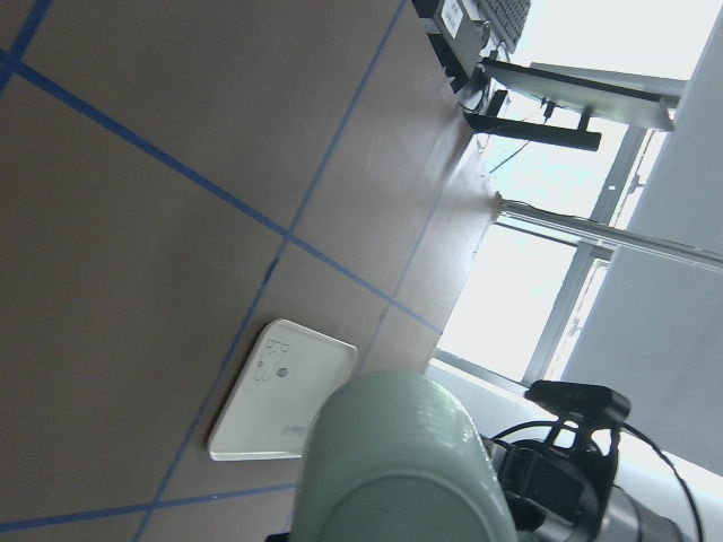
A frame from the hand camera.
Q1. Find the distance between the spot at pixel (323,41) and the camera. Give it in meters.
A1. 0.660

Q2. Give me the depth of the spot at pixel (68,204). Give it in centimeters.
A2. 46.5

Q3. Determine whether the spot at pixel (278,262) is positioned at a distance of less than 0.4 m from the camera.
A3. no

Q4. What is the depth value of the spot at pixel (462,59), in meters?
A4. 1.073

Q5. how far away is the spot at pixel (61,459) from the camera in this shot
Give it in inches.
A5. 21.5

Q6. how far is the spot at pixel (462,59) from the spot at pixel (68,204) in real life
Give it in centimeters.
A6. 85.5

